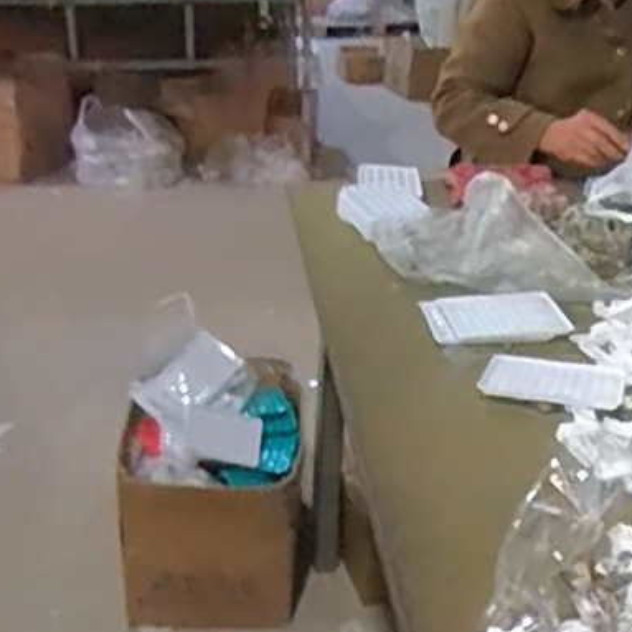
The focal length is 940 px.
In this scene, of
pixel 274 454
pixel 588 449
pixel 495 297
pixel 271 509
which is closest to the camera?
pixel 588 449

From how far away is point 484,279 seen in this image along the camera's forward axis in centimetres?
111.0

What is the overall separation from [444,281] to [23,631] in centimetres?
96.7

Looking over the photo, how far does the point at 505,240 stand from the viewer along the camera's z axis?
3.638 ft

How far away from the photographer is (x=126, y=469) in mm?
1490

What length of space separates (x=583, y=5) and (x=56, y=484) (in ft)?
4.555

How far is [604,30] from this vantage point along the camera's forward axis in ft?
5.348

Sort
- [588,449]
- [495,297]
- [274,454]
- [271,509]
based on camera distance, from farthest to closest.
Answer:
[274,454] > [271,509] > [495,297] > [588,449]

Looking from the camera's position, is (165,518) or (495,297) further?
(165,518)

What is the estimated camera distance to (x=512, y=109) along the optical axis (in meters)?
1.609

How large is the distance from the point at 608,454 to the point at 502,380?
0.130 meters

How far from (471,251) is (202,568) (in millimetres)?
750

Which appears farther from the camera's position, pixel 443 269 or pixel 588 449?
pixel 443 269

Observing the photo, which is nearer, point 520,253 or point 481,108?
point 520,253

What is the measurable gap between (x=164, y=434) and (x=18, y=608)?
15.41 inches

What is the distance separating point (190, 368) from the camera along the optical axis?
5.434 feet

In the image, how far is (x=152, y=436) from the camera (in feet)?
5.042

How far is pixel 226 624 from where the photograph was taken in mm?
1563

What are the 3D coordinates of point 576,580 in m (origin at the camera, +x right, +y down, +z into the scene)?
(0.149, 0.151, 0.543)

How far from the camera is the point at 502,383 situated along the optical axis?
890 millimetres

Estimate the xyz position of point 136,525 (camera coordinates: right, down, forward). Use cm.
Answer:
(-28.7, 33.4, 151.1)

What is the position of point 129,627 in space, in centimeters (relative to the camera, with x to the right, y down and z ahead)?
(-30.9, 51.7, 157.3)

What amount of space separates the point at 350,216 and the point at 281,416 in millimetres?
527
